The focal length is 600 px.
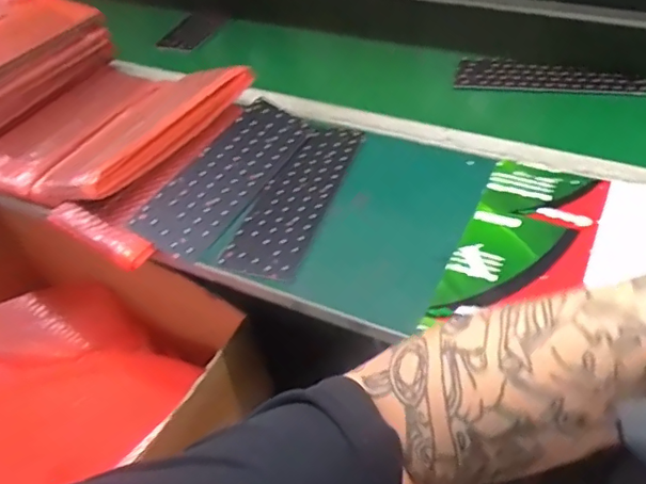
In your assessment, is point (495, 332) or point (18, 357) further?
point (18, 357)

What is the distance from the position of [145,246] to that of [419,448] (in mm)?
475

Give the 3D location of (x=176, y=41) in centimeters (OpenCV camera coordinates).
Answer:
(-28.9, -39.8, 119.7)

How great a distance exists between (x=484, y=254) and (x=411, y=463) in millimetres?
365

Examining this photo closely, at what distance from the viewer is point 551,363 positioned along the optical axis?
10.61 inches

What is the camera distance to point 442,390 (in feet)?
0.997

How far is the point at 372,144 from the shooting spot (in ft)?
2.591

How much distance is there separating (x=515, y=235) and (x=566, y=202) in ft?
0.293

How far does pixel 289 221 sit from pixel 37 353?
584 millimetres

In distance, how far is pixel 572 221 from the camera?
659 mm

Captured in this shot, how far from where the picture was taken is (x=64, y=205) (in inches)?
28.92

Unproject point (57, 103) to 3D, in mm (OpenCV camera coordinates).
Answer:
(-418, -218, 964)

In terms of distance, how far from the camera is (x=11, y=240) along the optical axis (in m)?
1.094

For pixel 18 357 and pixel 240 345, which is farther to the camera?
pixel 18 357

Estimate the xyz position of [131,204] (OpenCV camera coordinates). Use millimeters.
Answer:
(-231, -46, 736)

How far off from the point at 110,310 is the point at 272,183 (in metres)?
0.516

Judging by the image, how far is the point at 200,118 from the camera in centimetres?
79.8

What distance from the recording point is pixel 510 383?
0.282m

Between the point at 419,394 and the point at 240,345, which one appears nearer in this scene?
the point at 419,394

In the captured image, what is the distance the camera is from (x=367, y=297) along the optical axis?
0.731 m

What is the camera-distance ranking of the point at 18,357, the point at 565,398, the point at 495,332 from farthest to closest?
the point at 18,357 → the point at 495,332 → the point at 565,398

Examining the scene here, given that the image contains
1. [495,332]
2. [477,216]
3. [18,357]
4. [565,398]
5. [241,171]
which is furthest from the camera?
[18,357]

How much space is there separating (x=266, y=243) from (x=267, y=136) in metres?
0.195
